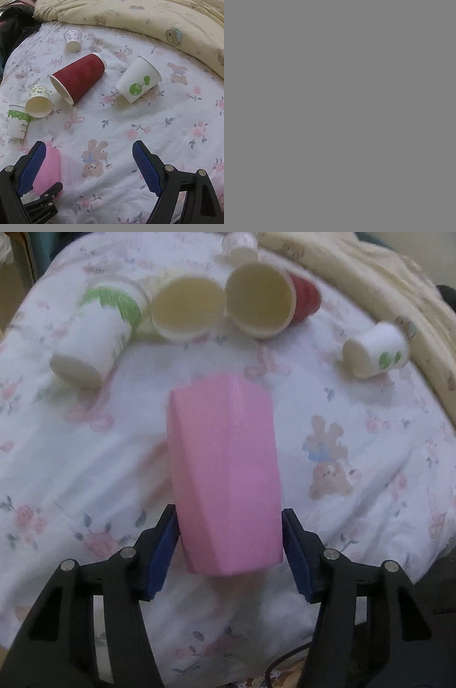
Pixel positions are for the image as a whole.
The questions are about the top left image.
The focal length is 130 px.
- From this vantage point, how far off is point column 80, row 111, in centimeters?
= 29.0
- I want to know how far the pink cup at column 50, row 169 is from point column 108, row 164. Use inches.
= 4.3
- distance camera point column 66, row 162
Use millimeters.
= 239
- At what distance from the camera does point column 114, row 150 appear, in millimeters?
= 235
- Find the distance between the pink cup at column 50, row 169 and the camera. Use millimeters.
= 204
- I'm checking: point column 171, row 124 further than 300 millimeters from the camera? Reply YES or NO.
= NO
